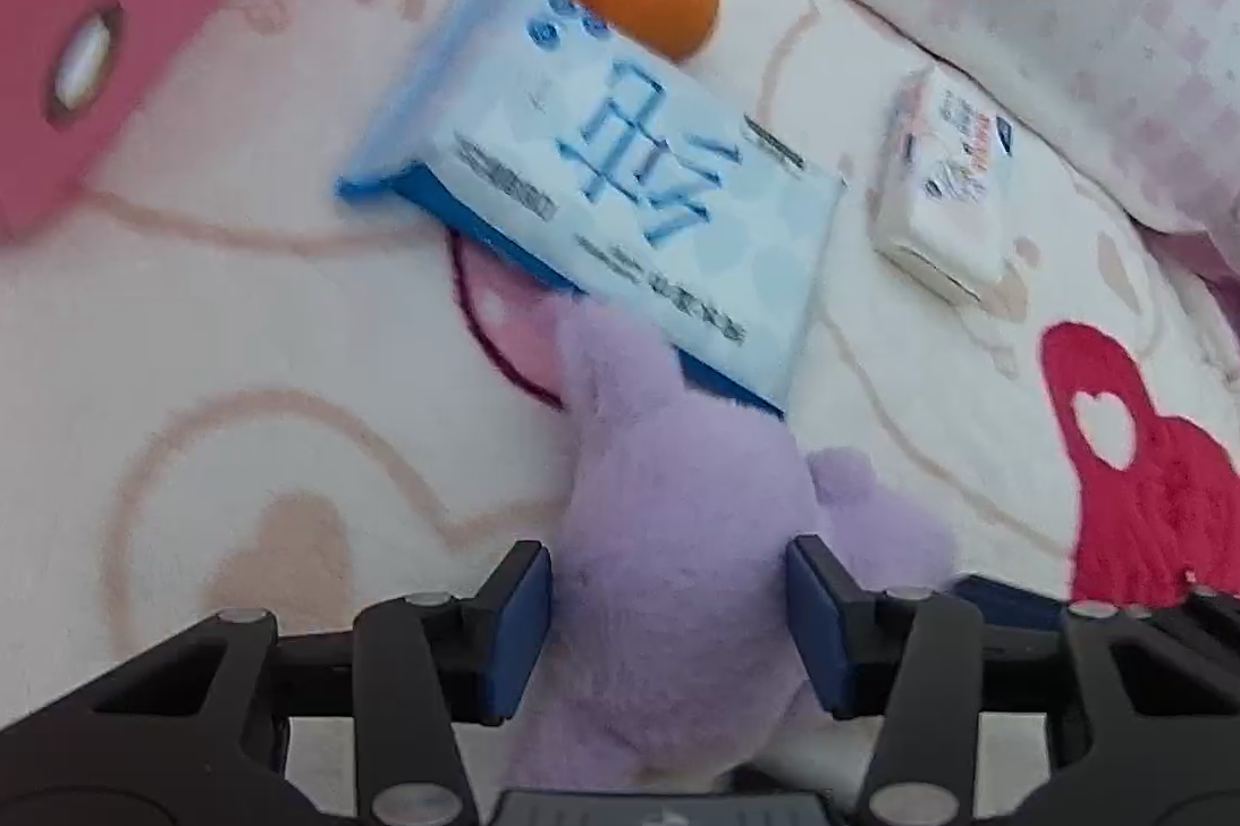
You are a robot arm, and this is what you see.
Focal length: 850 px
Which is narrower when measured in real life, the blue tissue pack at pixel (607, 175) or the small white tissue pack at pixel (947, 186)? The small white tissue pack.
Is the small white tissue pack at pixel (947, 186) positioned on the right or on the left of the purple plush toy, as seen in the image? Right.
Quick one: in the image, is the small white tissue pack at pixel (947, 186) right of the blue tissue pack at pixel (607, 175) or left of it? Right.
